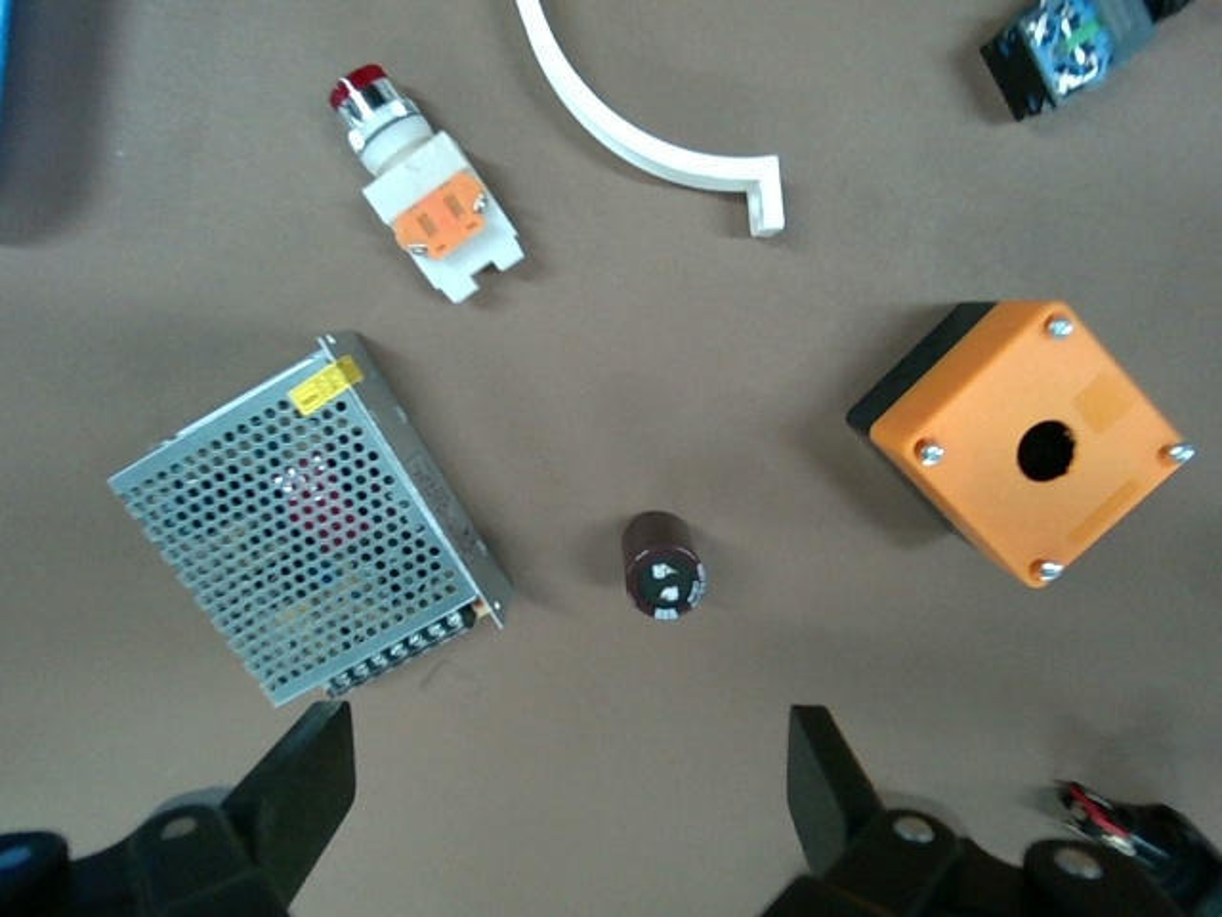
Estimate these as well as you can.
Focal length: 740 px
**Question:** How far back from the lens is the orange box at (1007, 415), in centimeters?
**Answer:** 24.7 centimeters

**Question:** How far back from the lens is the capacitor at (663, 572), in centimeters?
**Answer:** 27.6 centimeters

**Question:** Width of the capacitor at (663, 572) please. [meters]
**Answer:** 0.029 meters

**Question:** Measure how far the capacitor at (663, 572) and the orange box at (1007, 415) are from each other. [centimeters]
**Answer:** 13.0 centimeters

